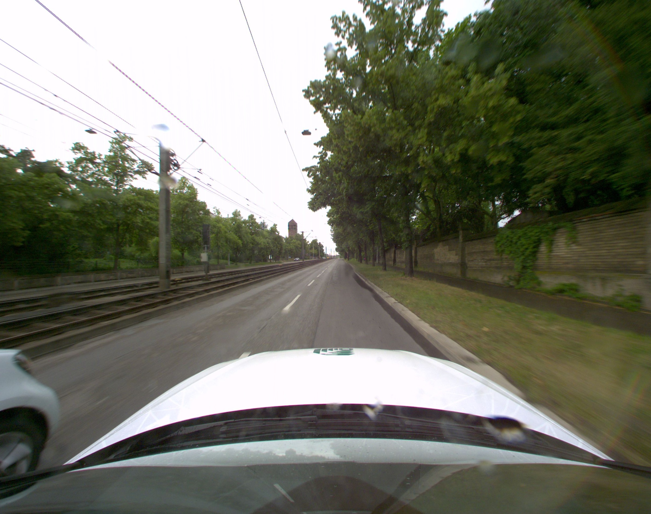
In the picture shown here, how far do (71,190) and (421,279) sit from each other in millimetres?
22717

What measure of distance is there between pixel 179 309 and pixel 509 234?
12147 millimetres

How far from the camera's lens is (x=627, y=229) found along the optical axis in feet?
20.0

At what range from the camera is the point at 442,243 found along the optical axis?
17.3 m

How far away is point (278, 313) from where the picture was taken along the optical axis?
21.3 ft

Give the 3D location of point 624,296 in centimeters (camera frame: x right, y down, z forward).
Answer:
(720, 99, 596)

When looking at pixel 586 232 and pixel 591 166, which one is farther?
pixel 586 232

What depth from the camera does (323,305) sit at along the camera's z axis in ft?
25.2

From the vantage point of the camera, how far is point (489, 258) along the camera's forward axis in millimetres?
11745

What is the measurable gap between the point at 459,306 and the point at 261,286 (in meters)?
9.50

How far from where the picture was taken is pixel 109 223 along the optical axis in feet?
68.9

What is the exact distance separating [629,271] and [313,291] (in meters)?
9.50

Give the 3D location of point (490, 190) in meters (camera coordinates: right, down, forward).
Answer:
(8.38, -3.37, 12.71)

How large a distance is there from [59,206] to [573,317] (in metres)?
28.5

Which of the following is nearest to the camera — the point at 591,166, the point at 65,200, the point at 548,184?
the point at 591,166

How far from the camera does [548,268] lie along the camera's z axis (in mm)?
8452

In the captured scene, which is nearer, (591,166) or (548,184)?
(591,166)

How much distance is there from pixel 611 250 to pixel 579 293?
1.35 meters

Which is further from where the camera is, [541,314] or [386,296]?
[386,296]

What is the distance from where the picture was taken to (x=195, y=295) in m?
9.52

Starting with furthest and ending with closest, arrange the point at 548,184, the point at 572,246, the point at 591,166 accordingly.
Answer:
the point at 572,246, the point at 548,184, the point at 591,166

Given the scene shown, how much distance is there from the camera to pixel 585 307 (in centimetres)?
610

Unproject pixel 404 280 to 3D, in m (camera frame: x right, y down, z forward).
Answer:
(3.84, 1.26, 12.53)
